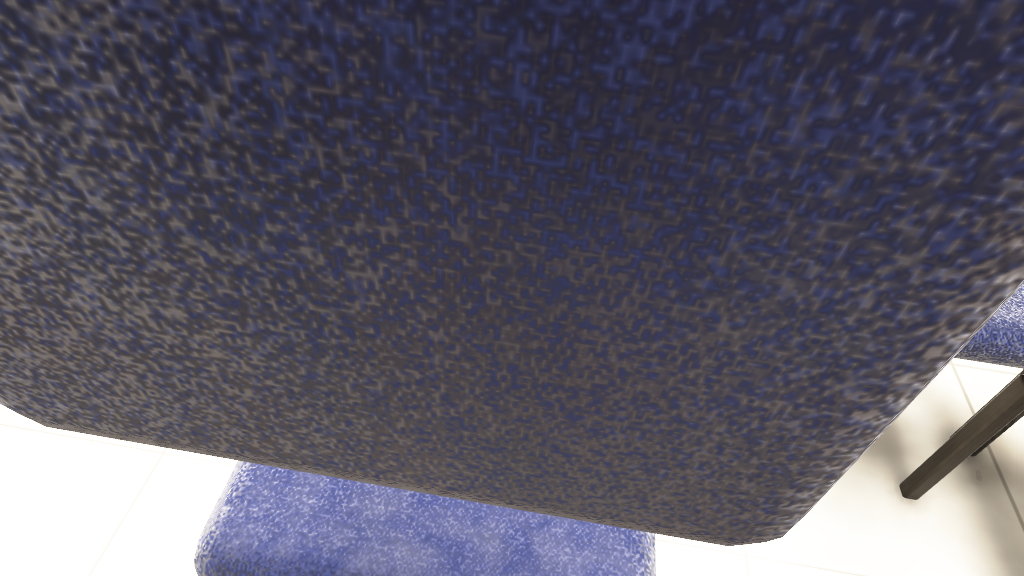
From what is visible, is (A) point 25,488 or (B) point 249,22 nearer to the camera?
(B) point 249,22

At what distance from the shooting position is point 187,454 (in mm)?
1290

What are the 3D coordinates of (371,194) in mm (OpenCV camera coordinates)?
(-46, -31, 203)

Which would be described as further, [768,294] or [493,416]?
[493,416]

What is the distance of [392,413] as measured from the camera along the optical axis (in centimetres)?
29.6

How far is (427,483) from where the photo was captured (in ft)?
1.122

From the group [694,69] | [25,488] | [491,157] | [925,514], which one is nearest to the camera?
[694,69]

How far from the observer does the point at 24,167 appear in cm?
21.7

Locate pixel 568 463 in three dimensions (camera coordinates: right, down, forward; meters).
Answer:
(0.028, 0.086, 0.305)

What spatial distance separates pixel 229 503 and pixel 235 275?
53.0 cm

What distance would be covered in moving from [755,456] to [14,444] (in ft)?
5.029

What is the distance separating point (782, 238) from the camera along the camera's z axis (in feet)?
0.626

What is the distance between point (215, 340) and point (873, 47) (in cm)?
26.4

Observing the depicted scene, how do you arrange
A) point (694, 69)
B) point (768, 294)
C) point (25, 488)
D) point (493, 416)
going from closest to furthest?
point (694, 69) → point (768, 294) → point (493, 416) → point (25, 488)

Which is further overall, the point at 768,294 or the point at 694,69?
the point at 768,294

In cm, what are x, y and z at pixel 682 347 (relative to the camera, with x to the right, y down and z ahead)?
(6.4, 2.2, 23.3)

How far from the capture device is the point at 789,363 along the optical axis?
0.755 ft

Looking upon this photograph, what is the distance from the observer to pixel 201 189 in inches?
8.36

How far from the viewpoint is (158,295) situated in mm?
258

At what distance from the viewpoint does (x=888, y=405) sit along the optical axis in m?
0.245

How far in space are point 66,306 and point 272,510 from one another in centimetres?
45.9

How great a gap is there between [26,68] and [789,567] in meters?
1.379

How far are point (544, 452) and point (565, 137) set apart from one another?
6.85 inches
